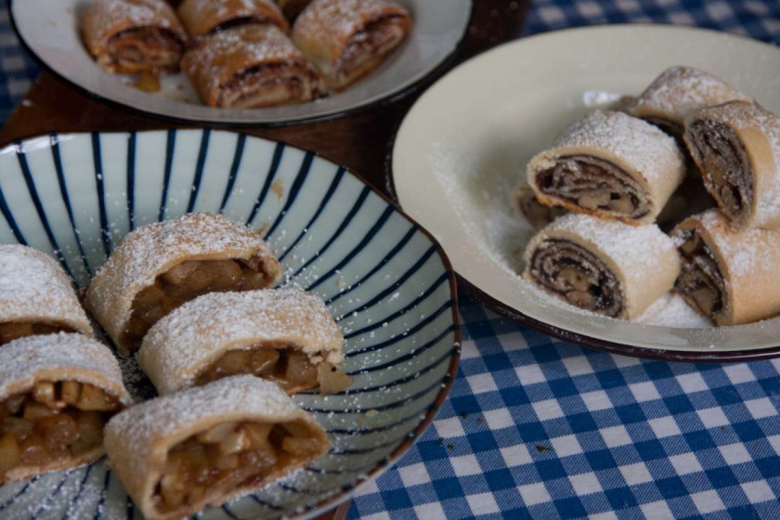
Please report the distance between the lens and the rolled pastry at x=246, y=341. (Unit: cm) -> The depth is 49.4 cm.
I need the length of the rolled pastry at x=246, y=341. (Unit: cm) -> That's around 7.9 cm.
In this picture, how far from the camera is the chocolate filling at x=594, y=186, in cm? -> About 59.6 cm.
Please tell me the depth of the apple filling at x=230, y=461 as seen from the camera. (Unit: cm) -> Roughly 46.0 cm from the viewpoint.
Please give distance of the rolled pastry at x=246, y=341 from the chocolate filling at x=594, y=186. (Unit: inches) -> I'd say 7.6 in.
